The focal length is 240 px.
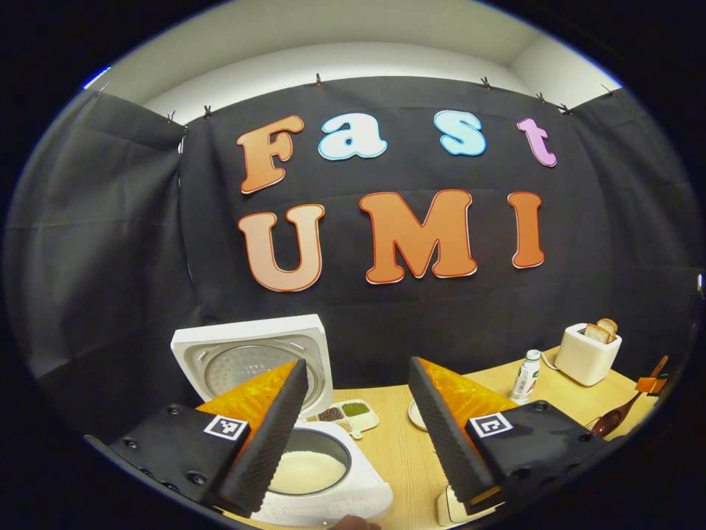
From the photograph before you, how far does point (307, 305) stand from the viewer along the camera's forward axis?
2.552 feet

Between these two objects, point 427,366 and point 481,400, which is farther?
point 427,366

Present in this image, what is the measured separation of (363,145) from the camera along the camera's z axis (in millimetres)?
694

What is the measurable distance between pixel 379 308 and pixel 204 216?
2.606 feet

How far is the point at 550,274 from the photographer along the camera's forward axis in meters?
0.587

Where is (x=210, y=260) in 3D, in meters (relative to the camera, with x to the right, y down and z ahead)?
(-0.575, -0.021, 0.827)

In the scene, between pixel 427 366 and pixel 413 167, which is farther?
pixel 413 167

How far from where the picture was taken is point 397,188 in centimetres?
68.7

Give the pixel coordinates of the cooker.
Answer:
(317,485)

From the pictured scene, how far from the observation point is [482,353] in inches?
26.11

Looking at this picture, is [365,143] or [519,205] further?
[365,143]

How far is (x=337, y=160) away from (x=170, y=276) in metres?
0.781

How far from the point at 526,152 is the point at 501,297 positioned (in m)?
0.598

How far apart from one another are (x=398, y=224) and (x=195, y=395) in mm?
1055

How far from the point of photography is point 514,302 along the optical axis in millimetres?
630

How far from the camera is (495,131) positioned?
0.601 metres

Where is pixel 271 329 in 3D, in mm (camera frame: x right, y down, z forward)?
(-113, 100, 299)

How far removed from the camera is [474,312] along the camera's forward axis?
666mm
